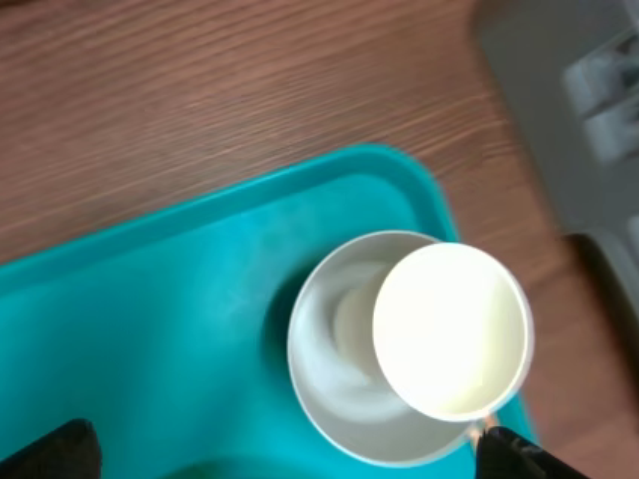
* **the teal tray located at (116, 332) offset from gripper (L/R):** 0.096 metres left
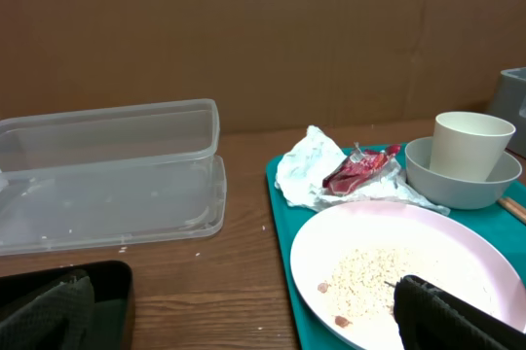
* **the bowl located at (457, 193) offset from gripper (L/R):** 0.233 metres right
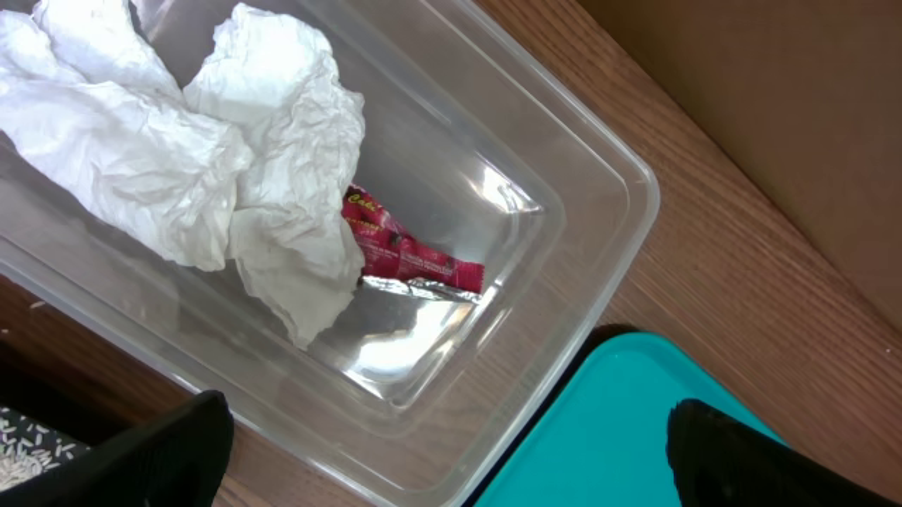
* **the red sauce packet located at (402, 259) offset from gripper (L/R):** 0.027 metres left
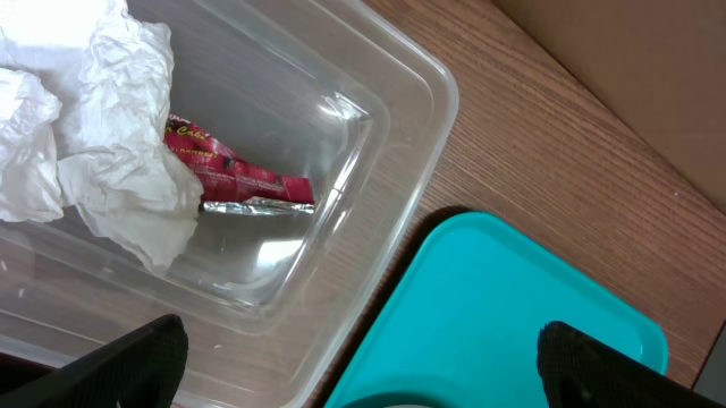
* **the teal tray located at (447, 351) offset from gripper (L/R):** 0.071 metres right
